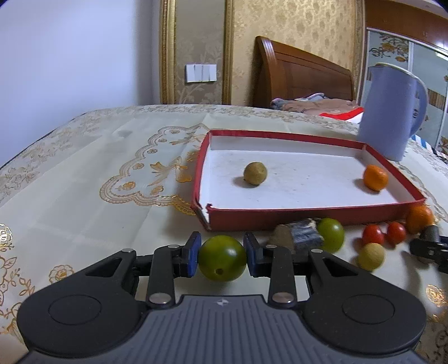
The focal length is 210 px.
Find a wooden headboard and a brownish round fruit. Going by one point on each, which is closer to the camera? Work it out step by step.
Wooden headboard: pixel (290, 74), depth ≈ 124.0 cm
Brownish round fruit: pixel (255, 172), depth ≈ 25.4 cm
Depths: 25.4 < 124.0
Closer to the camera: brownish round fruit
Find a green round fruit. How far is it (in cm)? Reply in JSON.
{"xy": [221, 257], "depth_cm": 12.4}
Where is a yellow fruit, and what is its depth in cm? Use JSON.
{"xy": [371, 257], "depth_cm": 14.8}
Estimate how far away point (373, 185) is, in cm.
25.8
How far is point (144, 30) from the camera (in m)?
0.711
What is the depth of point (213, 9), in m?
0.767
